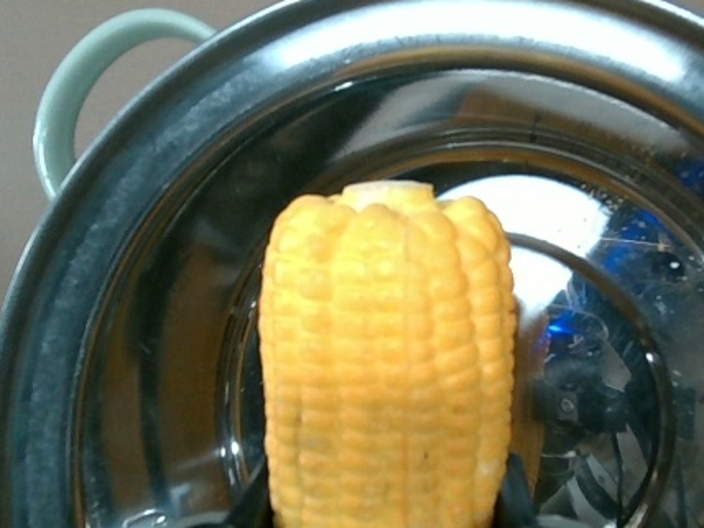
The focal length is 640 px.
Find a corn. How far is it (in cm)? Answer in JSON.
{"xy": [389, 303], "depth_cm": 11.6}
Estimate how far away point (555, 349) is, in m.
0.234
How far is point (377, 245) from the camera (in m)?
0.118
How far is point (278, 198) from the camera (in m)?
0.194
